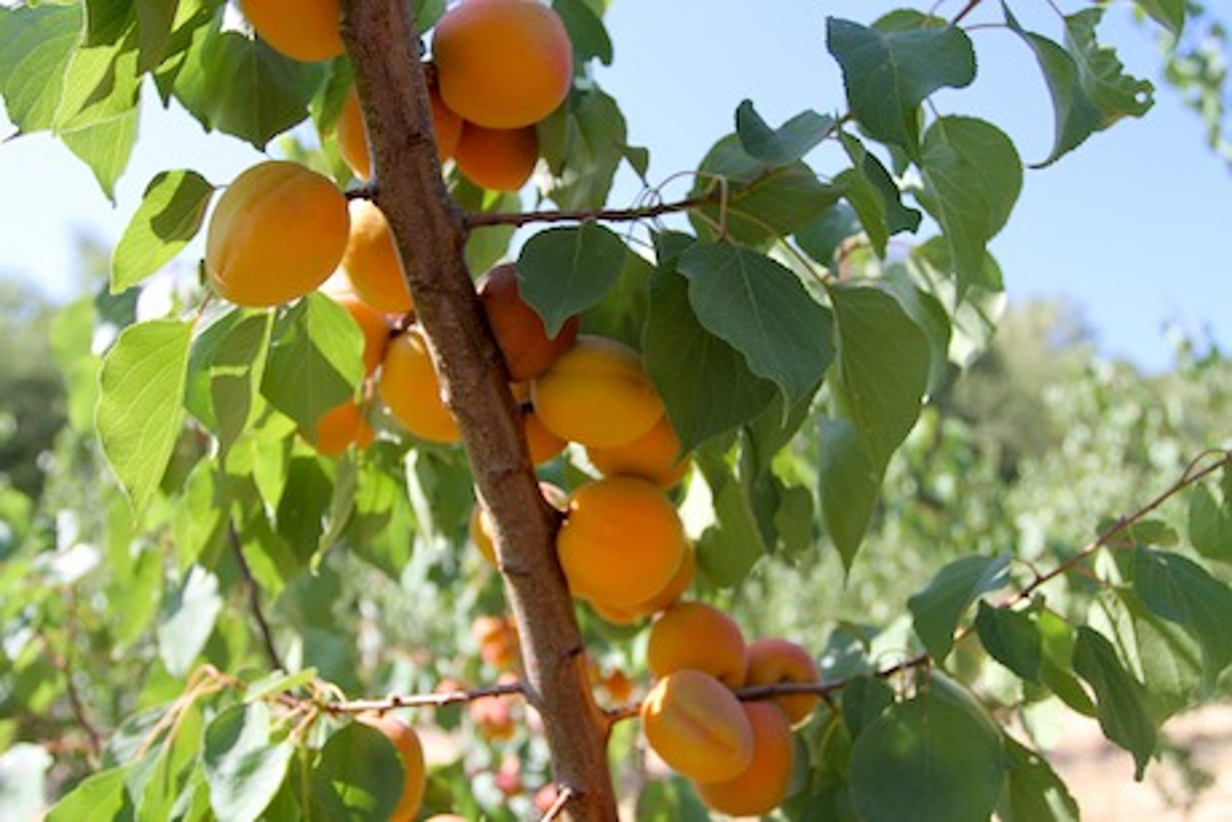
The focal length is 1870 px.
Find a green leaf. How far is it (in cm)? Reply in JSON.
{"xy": [695, 368], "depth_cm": 60.4}
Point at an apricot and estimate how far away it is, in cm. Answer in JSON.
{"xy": [274, 234], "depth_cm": 59.4}
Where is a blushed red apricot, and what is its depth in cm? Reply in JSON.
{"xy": [620, 542], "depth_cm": 64.2}
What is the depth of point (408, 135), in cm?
60.3
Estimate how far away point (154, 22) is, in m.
0.563
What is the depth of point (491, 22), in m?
0.633
